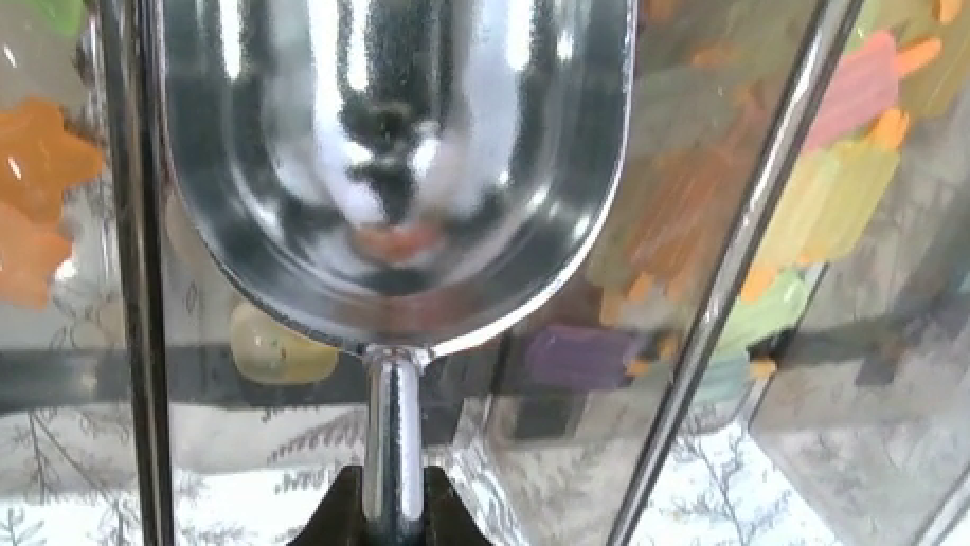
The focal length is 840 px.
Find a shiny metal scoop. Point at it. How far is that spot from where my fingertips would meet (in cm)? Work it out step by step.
Where the fingertips would meet: pixel (395, 480), depth ≈ 14.9 cm
Shiny metal scoop: pixel (394, 34), depth ≈ 10.7 cm
Ahead = object depth − fingertip depth = 10.7 − 14.9 = -4.2 cm
Right of the fingertips ≈ 0.0 cm
Down from the fingertips ≈ -6.3 cm
Total distance = √(ahead² + right² + down²) = √((-4.2)² + 0.0² + (-6.3)²) = 7.6 cm
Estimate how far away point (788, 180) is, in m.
0.174
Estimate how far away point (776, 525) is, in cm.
27.2
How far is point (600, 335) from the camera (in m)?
0.196
